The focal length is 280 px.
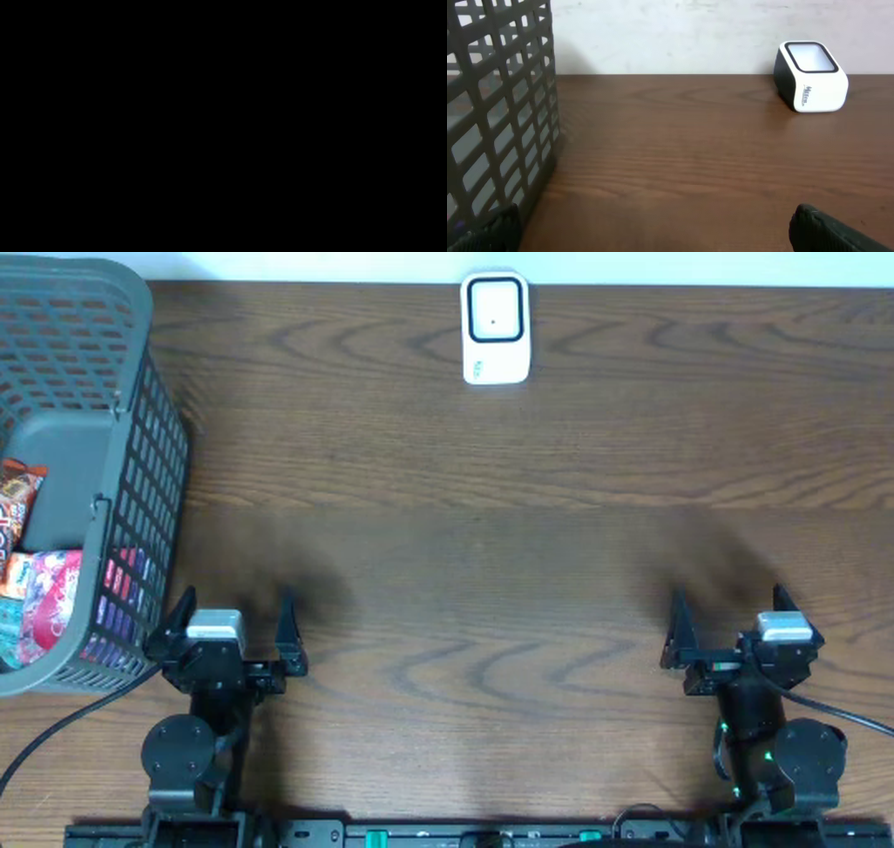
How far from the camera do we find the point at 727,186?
13.36 inches

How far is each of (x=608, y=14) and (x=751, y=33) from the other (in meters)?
0.28

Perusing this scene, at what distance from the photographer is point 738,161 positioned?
379 mm

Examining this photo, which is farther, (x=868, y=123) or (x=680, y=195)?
(x=868, y=123)

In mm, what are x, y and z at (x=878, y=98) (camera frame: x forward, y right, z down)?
(539, 382, -52)

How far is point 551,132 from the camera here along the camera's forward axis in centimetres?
33.9

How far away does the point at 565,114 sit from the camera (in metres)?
0.46

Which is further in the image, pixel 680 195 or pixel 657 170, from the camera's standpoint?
pixel 657 170

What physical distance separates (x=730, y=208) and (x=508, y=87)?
247 mm

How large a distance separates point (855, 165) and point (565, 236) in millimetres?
361

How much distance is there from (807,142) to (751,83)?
200 mm

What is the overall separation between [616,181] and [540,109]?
122 millimetres

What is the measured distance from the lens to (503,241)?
0.283 ft

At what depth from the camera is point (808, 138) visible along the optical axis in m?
0.43

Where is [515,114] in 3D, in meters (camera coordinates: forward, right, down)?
(0.237, -0.135, -0.010)

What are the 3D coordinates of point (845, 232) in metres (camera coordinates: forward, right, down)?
(0.076, 0.045, 0.027)

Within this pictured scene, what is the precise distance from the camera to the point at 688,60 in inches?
23.30

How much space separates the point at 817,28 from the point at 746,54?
0.14 metres

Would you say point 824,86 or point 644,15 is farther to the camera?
point 644,15

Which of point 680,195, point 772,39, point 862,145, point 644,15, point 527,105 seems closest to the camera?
point 527,105

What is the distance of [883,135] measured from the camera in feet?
1.44

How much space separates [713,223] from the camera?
0.968 feet

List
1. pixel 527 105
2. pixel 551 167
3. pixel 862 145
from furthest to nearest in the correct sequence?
pixel 862 145 > pixel 551 167 > pixel 527 105
